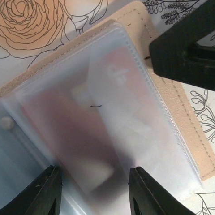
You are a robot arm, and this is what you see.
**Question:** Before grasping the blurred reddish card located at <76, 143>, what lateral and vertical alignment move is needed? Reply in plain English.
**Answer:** To face the blurred reddish card located at <76, 143> head-on, the hand should translate 0.9 cm to the left and 1.7 cm up.

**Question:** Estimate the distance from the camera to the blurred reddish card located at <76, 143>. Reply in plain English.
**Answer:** The camera is separated from the blurred reddish card located at <76, 143> by 9.1 cm.

